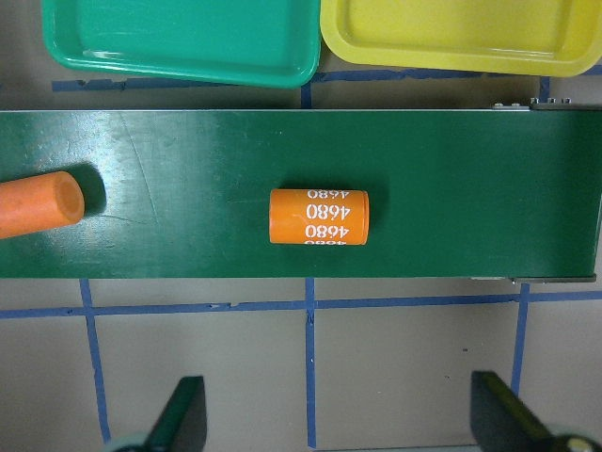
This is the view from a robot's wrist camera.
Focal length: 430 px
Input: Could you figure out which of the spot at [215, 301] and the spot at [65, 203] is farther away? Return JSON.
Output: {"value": "spot at [215, 301]"}
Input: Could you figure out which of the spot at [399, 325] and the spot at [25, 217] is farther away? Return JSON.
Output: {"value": "spot at [399, 325]"}
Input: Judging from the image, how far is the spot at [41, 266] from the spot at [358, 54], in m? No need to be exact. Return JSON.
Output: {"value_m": 0.35}
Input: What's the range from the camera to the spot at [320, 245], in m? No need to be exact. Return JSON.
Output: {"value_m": 0.40}
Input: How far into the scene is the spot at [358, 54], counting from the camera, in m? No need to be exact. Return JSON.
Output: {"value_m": 0.40}
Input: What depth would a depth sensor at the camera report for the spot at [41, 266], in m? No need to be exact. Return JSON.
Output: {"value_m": 0.40}
